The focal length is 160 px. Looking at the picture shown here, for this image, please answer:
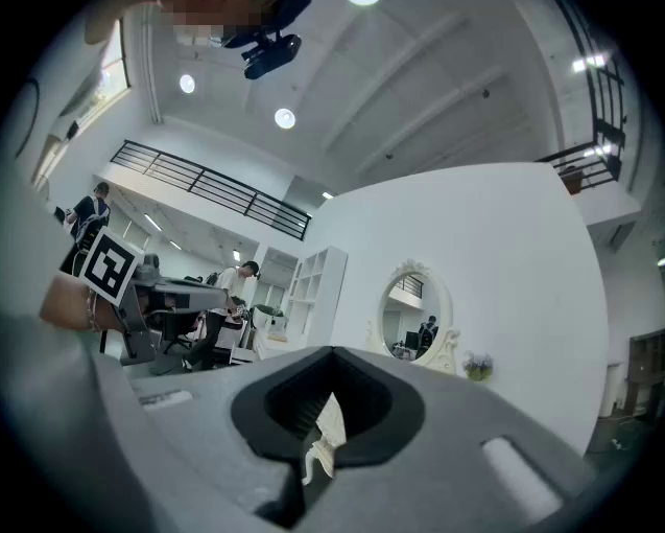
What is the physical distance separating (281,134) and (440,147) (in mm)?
4537

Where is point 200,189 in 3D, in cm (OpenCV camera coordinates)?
(-310.9, -181.7, 286.0)

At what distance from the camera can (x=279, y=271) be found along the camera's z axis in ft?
15.812

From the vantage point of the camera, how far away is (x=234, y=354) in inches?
62.27

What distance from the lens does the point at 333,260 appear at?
176.4cm

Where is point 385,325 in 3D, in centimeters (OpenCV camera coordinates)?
(39.5, 43.9, 109.3)

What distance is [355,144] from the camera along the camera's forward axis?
4.022 meters

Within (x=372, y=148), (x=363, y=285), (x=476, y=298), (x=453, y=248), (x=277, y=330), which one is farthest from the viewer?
(x=372, y=148)

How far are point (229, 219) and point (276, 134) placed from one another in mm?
3007

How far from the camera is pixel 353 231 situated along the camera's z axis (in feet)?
6.491

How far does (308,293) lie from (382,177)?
4.810m

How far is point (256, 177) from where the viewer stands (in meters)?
3.901

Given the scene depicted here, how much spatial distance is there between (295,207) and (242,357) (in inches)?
162.22

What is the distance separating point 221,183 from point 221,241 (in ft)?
5.206

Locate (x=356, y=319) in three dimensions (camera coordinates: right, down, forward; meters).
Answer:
(0.213, 0.469, 1.346)

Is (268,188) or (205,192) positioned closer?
(205,192)

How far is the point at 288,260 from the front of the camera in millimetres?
4113

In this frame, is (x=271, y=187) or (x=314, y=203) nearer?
(x=271, y=187)

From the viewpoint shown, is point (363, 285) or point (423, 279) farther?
point (363, 285)

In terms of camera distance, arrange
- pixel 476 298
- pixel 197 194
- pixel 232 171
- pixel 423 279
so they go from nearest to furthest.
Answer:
pixel 476 298 → pixel 423 279 → pixel 197 194 → pixel 232 171

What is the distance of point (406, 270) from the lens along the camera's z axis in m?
1.028

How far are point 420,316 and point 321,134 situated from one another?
5.239m

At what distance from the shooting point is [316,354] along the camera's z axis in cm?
9.0
